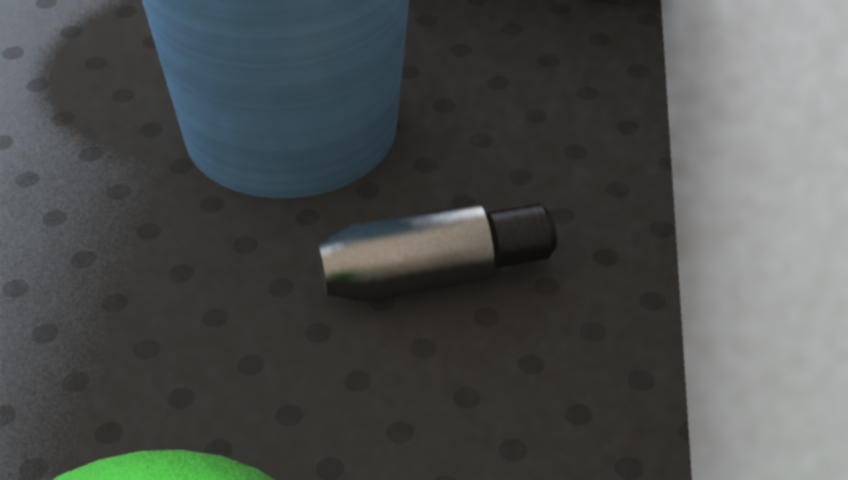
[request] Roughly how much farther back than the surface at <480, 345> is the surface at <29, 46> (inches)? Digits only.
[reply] 2.8
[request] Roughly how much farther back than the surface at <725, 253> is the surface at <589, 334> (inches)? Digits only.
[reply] 2.2
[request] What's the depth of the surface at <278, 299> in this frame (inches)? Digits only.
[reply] 12.0
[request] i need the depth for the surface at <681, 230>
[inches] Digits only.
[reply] 12.1
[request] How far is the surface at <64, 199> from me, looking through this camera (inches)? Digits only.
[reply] 12.8
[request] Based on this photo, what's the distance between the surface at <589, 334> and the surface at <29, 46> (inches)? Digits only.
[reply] 6.3
